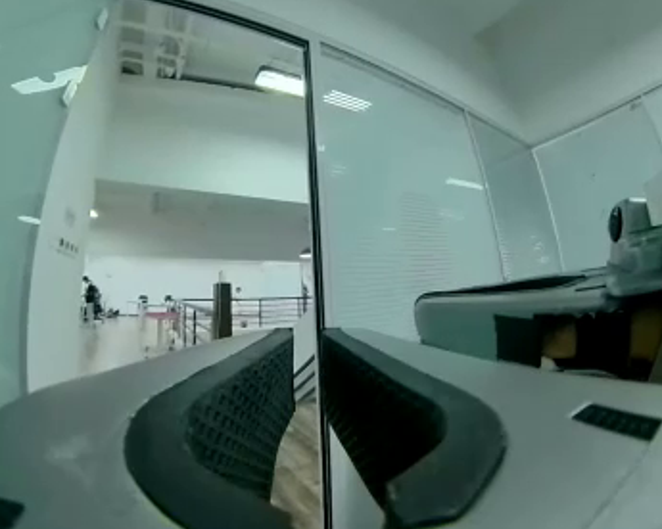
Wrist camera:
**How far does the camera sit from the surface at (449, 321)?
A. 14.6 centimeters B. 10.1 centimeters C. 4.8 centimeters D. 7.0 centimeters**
A.

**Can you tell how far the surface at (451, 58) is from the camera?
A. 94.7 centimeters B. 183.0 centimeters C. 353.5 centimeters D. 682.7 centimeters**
B.

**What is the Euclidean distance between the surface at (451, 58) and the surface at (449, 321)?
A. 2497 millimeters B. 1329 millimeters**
A.

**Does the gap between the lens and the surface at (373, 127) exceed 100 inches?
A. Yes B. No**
B.

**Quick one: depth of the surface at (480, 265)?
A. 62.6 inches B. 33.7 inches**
A.

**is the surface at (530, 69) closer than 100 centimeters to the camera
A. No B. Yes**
A.

